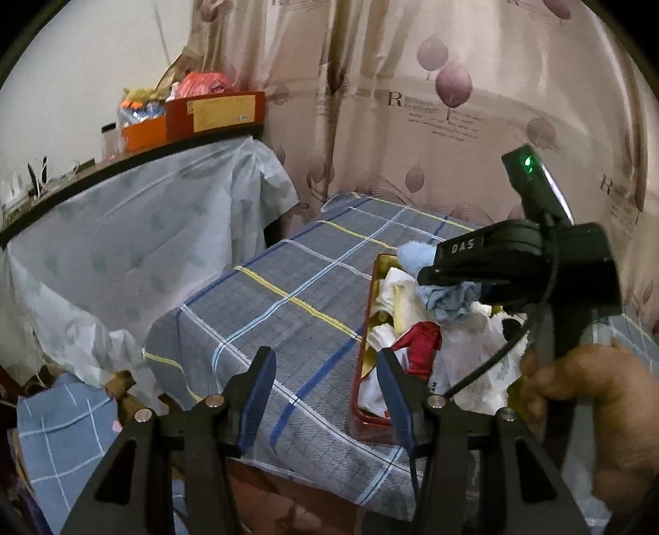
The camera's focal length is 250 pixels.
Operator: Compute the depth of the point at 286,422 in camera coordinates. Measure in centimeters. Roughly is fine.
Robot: 21
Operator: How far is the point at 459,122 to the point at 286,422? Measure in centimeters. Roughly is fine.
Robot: 66
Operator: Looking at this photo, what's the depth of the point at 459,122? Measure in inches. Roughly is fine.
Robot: 17
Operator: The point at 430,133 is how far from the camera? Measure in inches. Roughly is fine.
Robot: 20
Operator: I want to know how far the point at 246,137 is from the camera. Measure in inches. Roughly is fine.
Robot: 28
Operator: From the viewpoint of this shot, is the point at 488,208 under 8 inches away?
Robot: no
